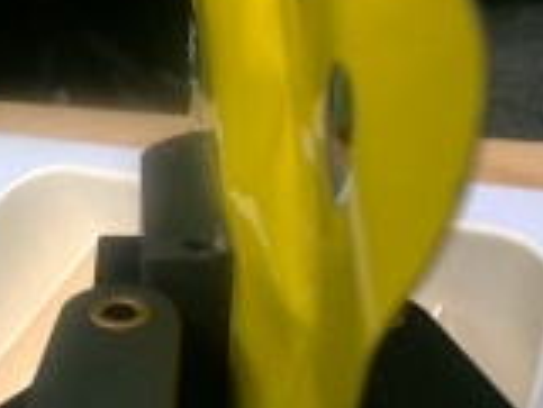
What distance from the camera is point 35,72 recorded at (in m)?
1.378

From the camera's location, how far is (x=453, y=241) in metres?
0.262

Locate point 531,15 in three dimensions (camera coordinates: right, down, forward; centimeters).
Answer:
(59.8, -44.7, 184.0)

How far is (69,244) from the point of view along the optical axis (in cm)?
34.8

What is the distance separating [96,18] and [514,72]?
897mm

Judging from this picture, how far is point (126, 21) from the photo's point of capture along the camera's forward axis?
156.6 cm

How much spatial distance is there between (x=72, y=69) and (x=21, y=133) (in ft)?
2.944

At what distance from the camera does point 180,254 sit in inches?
3.21

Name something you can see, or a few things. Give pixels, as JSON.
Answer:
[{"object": "film", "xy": [322, 150]}]

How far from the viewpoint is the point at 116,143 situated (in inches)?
21.16

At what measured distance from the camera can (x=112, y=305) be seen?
0.075 m

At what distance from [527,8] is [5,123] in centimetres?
156.7

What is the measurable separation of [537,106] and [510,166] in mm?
1194

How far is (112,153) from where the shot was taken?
51.4cm

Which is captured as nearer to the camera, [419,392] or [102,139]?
[419,392]

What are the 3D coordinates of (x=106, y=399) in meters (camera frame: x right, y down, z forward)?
(-0.014, 0.017, 0.062)

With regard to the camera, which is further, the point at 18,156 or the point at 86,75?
the point at 86,75

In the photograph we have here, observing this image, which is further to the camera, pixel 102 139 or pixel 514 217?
pixel 102 139
